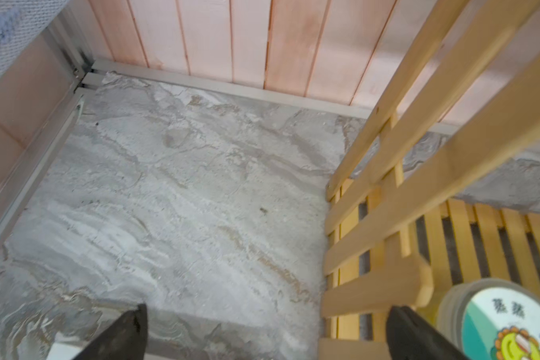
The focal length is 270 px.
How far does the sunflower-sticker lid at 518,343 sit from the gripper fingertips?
About 170 mm straight-line.

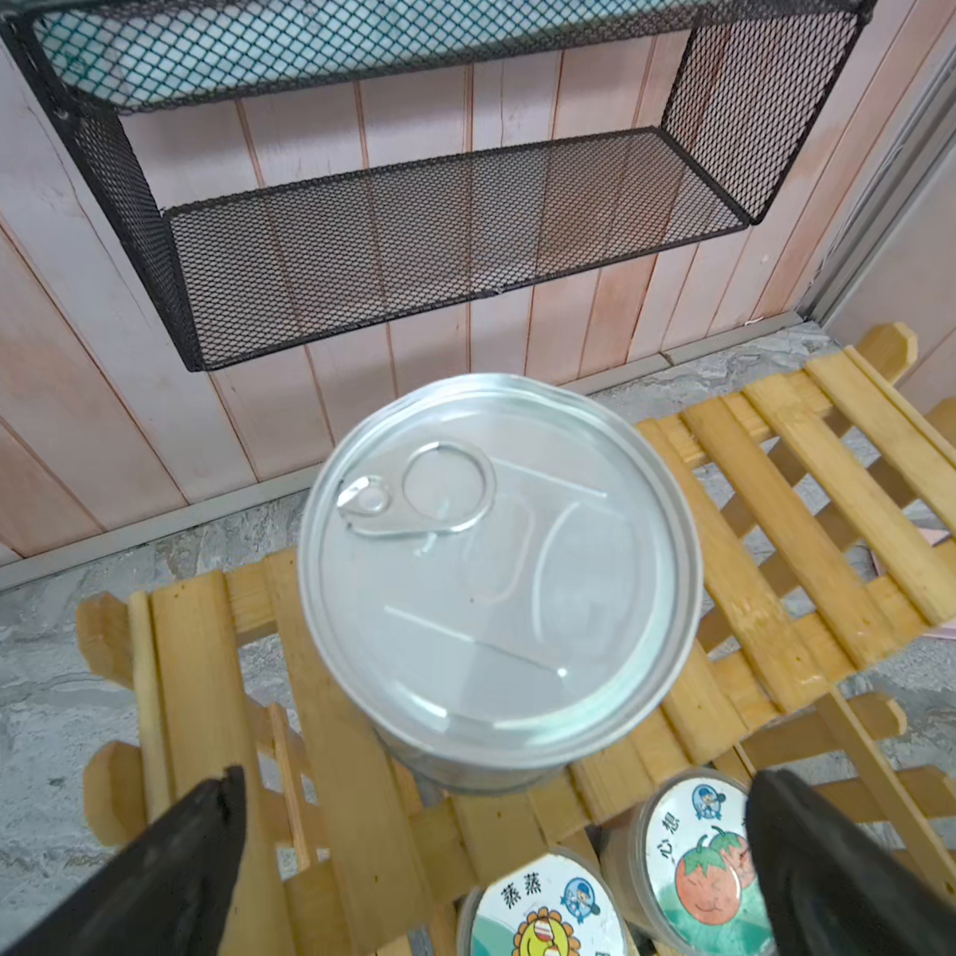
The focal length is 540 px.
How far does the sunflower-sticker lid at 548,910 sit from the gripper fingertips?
About 223 mm straight-line.

